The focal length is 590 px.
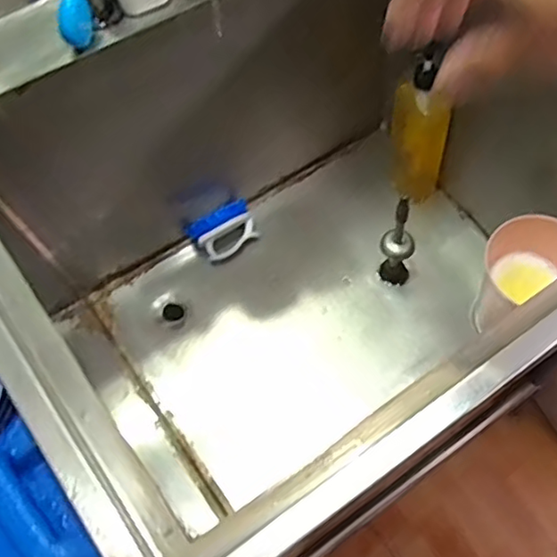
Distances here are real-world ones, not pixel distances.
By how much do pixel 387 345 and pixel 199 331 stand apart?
314 millimetres

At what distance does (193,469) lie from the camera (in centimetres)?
88.5

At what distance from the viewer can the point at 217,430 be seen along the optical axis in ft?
3.006

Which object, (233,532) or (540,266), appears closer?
(233,532)

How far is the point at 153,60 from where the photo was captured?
0.917 meters

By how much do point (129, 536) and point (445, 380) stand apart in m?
0.286

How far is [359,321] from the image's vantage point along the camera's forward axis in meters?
0.980

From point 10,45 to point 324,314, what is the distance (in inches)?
21.26

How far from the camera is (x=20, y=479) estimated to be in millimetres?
540

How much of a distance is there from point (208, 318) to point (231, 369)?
103 mm

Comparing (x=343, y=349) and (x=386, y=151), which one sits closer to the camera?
(x=343, y=349)

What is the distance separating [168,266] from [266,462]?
39.0 centimetres

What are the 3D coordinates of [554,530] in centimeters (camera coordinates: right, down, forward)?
(63.1, 57.8, 120.5)

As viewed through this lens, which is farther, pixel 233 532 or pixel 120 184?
pixel 120 184

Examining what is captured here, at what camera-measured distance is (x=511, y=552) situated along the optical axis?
120.2 cm

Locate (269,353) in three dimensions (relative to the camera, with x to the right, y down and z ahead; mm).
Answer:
(-10, 128, 983)

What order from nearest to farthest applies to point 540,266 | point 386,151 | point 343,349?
point 540,266
point 343,349
point 386,151

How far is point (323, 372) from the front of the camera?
95.5cm

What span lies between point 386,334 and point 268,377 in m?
0.206

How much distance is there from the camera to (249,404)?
0.937 metres

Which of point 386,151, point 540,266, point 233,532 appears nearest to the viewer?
point 233,532

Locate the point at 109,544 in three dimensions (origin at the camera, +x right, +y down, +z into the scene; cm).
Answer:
(-12.5, 20.1, 44.7)

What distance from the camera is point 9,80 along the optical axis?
2.416 feet
